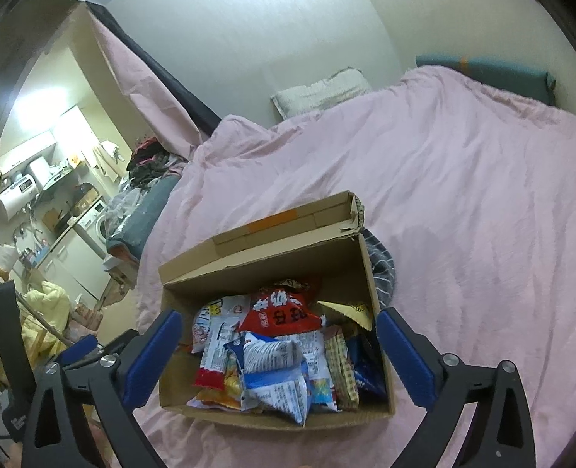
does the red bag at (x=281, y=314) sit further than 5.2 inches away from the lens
Yep

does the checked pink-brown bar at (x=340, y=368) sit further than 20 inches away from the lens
Nope

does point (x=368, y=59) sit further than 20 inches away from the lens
Yep

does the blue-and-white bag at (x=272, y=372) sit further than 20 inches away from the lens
Nope

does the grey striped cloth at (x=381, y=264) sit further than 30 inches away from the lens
Nope

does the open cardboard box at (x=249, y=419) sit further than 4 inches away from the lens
Yep

